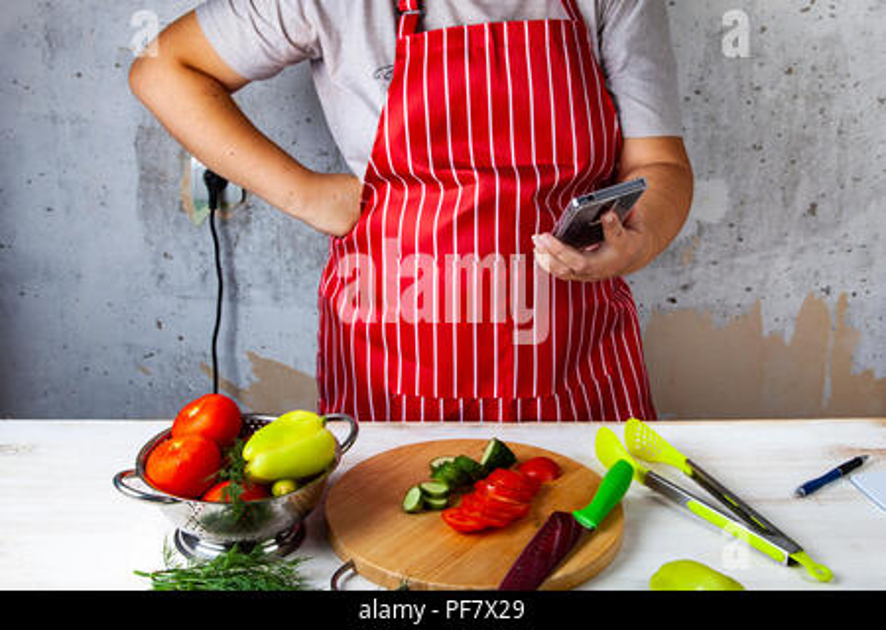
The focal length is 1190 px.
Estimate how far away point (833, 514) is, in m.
1.186
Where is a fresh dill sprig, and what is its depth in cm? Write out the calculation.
Location: (229, 573)
Opposite edges: (136, 573), (300, 573)
Apparent size = 300 - 136 = 164 px
Actual size ~ 14.5 cm
Depth = focal length * actual size / apparent size = 1190 * 14.5 / 164 = 105.2 cm
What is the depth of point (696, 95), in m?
1.922
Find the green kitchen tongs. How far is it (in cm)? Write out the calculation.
Location: (694, 503)
Opposite edges: (601, 428), (829, 579)
Apparent size = sqrt((829 - 601)**2 + (579 - 428)**2) = 273 px
Actual size ~ 26.8 cm
Depth = focal length * actual size / apparent size = 1190 * 26.8 / 273 = 116.8 cm
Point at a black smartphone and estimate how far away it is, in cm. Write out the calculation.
Location: (593, 211)
Opposite edges: (556, 237), (644, 180)
Apparent size = sqrt((644 - 556)**2 + (237 - 180)**2) = 105 px
Actual size ~ 12.0 cm
Depth = focal length * actual size / apparent size = 1190 * 12.0 / 105 = 136.0 cm
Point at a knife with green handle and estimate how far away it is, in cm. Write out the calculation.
Location: (566, 532)
Opposite edges: (499, 589), (632, 469)
Apparent size = sqrt((632 - 499)**2 + (589 - 469)**2) = 179 px
Actual size ~ 16.5 cm
Depth = focal length * actual size / apparent size = 1190 * 16.5 / 179 = 109.7 cm
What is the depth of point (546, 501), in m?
1.187
